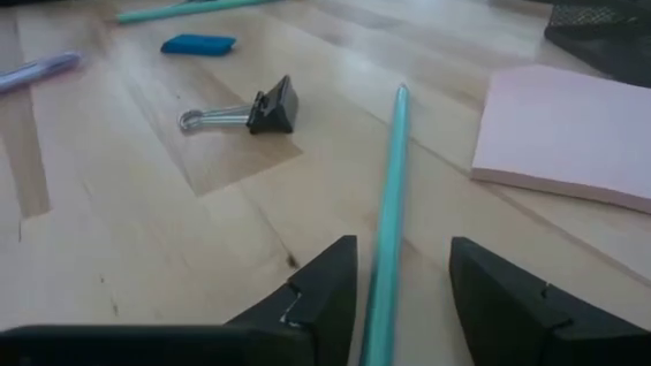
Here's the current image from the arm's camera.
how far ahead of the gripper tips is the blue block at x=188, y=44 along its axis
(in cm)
18
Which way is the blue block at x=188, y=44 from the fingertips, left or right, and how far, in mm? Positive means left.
138
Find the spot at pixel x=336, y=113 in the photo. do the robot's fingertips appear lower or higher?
lower
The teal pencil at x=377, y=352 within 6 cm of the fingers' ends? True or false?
true
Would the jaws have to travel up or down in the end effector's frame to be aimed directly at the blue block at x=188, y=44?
up
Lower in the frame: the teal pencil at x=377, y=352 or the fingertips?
the teal pencil at x=377, y=352
